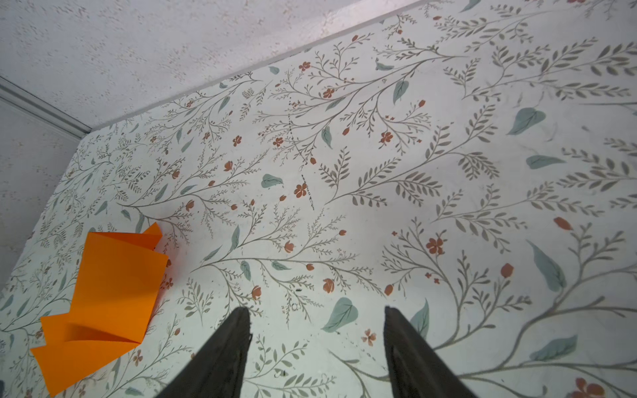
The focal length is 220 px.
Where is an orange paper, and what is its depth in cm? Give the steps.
Position in the image: (89, 336)
Endpoints: (74, 293), (145, 332)
Span in pixels = sqrt((145 - 74)^2 + (332 - 293)^2) = 81 px
Actual span ≈ 8.7 cm
Distance from the camera = focal length * actual span / span in pixels = 220 * 8.7 / 81 = 23.6 cm
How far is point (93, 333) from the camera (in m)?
0.245
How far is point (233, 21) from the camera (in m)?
0.368
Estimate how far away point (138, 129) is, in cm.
45.6
